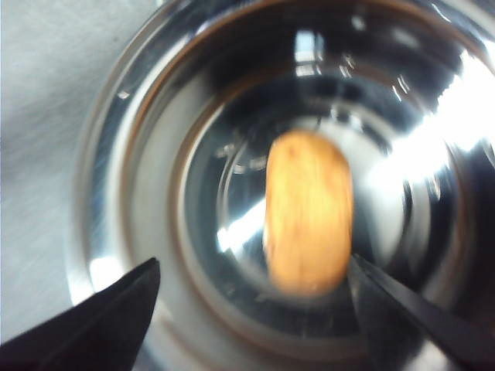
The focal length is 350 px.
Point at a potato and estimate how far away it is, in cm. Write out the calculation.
Location: (308, 211)
Endpoints: (265, 211), (353, 215)
Size in the image = sqrt((353 - 265)**2 + (215 - 211)**2) = 88 px
Physical size ~ 4.7 cm
Depth = focal length * physical size / size in the image = 350 * 4.7 / 88 = 18.7 cm
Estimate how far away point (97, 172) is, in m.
0.169
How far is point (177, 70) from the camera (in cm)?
17.7
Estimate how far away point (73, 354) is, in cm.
7.4
